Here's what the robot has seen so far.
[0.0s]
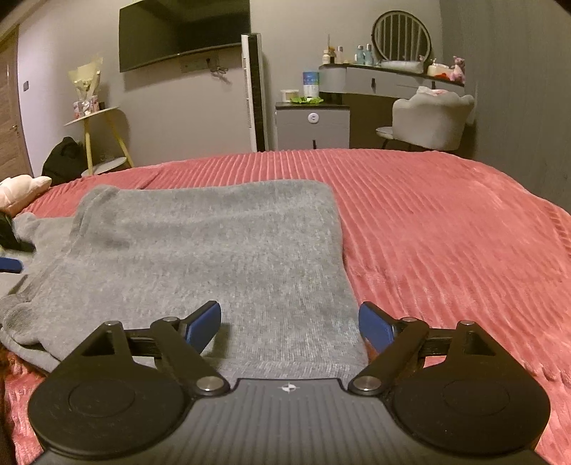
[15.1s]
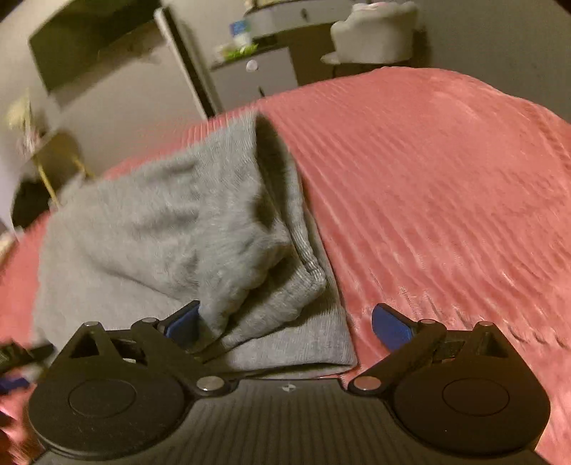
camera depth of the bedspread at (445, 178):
23 cm.
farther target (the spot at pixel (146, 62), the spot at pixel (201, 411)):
The spot at pixel (146, 62).
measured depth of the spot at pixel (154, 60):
131 cm.
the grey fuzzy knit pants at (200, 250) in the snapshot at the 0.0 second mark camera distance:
25 cm.
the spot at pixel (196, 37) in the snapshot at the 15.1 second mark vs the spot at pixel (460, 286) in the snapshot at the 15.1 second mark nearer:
The spot at pixel (460, 286) in the snapshot at the 15.1 second mark.
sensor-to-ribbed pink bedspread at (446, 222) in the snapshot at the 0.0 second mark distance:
30 cm.
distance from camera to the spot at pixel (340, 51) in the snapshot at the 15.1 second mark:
107 cm.
